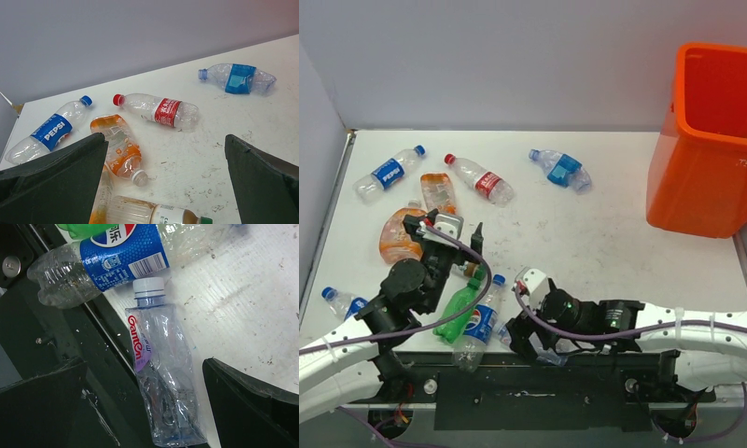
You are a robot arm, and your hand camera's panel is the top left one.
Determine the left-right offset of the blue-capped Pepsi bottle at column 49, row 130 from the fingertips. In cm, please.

left by 28.5 cm

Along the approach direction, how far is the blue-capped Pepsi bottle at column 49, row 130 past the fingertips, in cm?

18.4 cm

